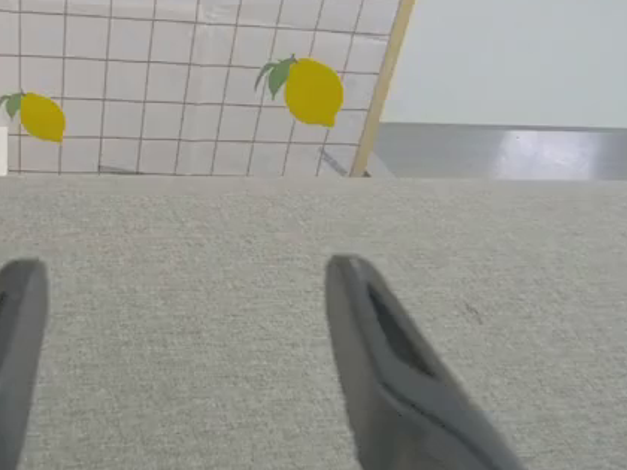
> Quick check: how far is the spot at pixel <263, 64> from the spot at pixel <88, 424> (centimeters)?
72.8 centimeters.
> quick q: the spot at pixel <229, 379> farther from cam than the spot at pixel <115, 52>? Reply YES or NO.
NO.
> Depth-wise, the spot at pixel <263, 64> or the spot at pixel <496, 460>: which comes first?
The spot at pixel <496, 460>.
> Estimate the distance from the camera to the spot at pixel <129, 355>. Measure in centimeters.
25.5 centimeters.
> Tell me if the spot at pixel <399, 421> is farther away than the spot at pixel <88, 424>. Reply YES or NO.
NO.
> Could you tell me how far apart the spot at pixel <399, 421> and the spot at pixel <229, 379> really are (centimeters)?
17.4 centimeters.
